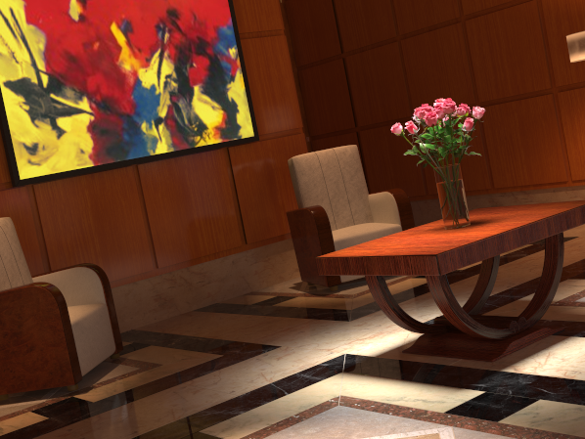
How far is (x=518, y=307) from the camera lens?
4598mm

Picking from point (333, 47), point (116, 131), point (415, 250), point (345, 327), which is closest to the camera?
point (415, 250)

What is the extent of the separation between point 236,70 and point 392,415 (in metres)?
3.86

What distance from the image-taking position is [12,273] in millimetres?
4833

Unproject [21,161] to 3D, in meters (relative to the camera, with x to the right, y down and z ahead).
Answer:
(-1.74, -0.37, 5.45)

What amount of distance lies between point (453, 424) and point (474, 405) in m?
0.20

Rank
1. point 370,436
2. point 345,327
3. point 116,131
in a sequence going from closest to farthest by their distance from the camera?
point 370,436 → point 345,327 → point 116,131

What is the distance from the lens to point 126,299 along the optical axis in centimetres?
599

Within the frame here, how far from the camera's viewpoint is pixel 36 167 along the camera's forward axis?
5.52m

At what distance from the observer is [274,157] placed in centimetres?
683

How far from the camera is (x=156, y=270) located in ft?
20.1

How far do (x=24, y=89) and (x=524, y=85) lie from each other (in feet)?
14.2

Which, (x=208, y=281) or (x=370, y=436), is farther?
(x=208, y=281)

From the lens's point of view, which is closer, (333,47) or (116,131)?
(116,131)

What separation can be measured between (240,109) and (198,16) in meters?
0.76

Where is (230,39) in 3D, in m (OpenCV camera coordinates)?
(-0.47, -1.36, 6.54)

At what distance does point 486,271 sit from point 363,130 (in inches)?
199

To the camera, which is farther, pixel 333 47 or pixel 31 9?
pixel 333 47

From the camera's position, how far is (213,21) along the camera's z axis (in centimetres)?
645

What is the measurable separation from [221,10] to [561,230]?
11.5 ft

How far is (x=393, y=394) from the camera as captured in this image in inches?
138

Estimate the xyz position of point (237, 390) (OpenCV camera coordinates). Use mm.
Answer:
(-255, 785, 3974)

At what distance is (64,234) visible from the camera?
5.68 meters
